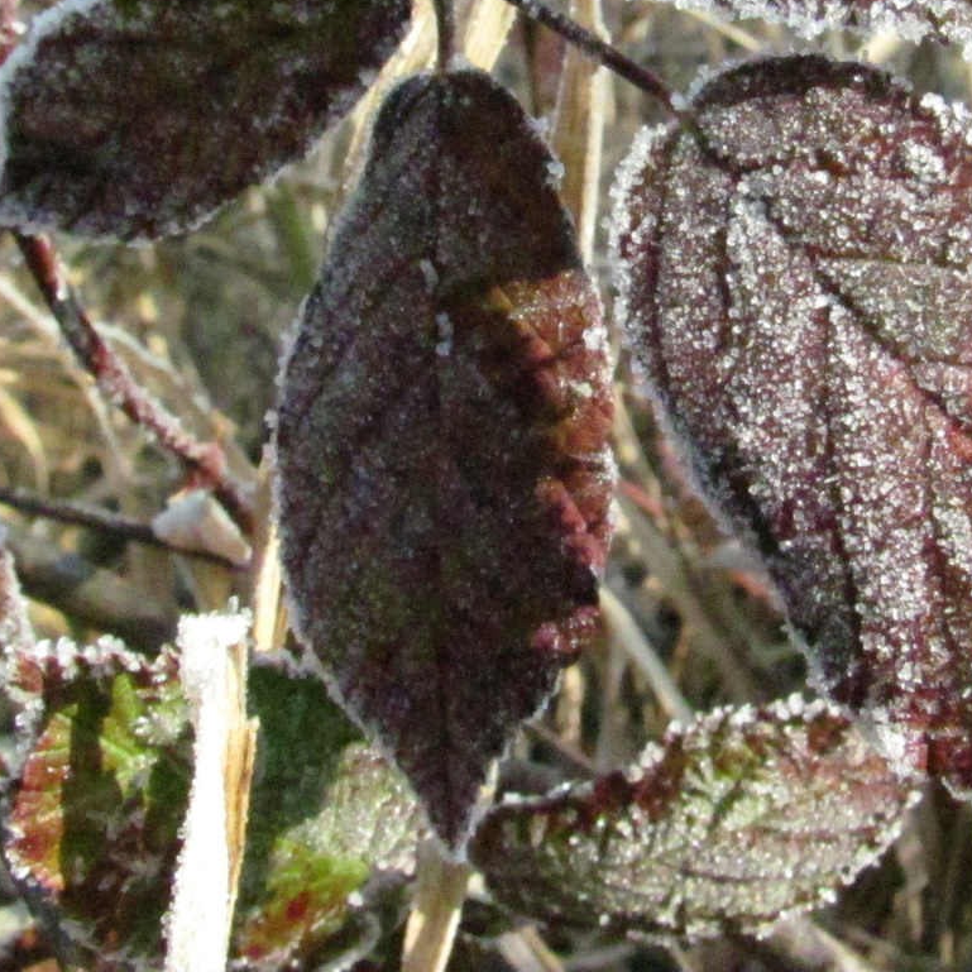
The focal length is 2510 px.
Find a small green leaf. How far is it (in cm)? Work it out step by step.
Position in the image: (703, 829)
Edges: (489, 881), (901, 780)
Size in the image = √((901 − 489)² + (881 − 780)²) = 424 px
Actual size ≈ 3.1 cm
Distance from the camera = focal length × actual size / size in the image = 2510 × 3.1 / 424 = 18.4 cm
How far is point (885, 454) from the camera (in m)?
0.137
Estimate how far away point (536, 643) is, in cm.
14.2
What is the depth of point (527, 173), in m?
0.147
